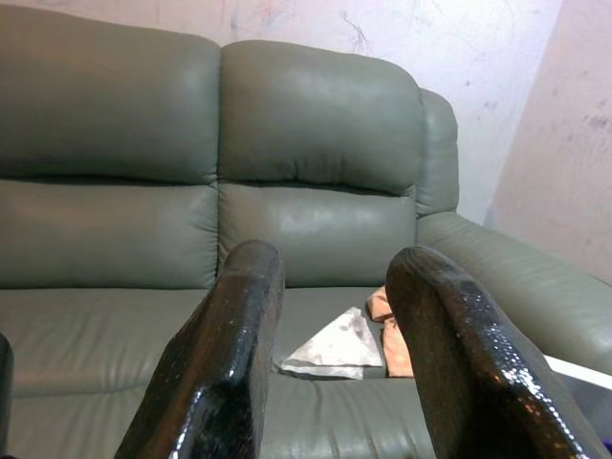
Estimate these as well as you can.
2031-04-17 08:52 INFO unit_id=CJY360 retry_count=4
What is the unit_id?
The unit_id is CJY360.
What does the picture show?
Two dark, shiny gripper fingers point toward a grey-green sofa with a whitish piece and an orange piece of cloth-like material on its seat, in front of a marked pale wall.
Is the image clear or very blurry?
The image is fairly clear, with bright glints on the dark fingers in the foreground.
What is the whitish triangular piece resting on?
It is resting on the seat of the sofa.
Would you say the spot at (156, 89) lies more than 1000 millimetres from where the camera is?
no
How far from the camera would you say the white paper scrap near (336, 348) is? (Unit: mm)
747 millimetres
